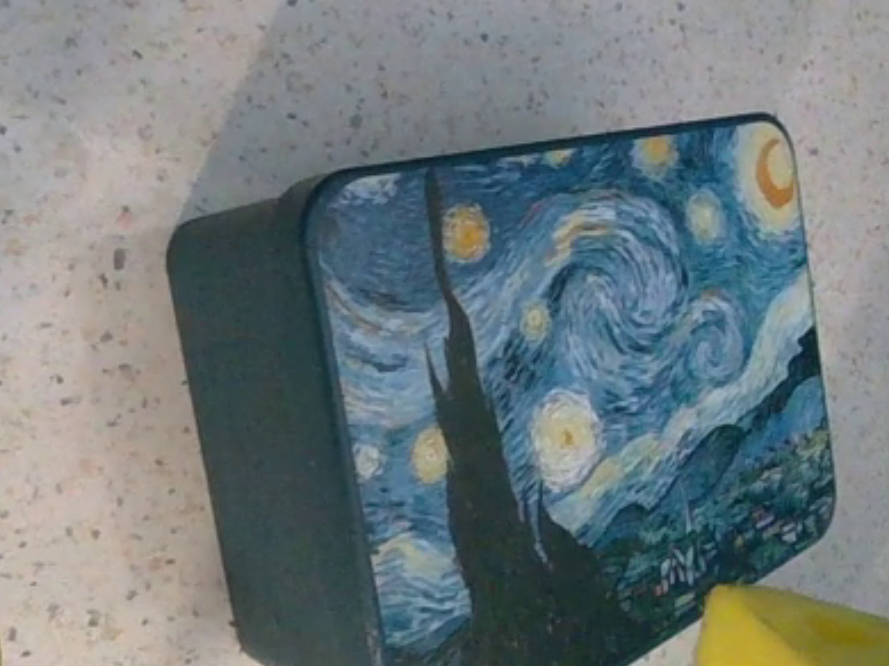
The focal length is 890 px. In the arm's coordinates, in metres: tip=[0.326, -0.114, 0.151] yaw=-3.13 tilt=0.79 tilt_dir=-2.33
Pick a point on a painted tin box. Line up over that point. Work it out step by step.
Painted tin box: pixel (507, 393)
Spot straight below the gripper: (5, 478)
Offset right in the picture ≈ 0.088 m
Offset up in the picture ≈ 0.020 m
Picture right, in the arm's axes = (cos(yaw), sin(yaw)) = (cos(-3.13), sin(-3.13)) = (-1.000, -0.012)
Picture up, in the arm's axes = (-sin(yaw), cos(yaw)) = (0.012, -1.000)
Move = offset right × picture right + offset up × picture up = 0.088 × (-1.000, -0.012) + 0.020 × (0.012, -1.000) = (-0.088, -0.021) m
New position = tip + move = (0.326, -0.114) + (-0.088, -0.021) = (0.238, -0.135) m
Distance to move = √((-0.088)² + (-0.021)²) = 0.090 m
Lined up before moving (within 0.02 m)? 0.090 ≥ 0.02, so no
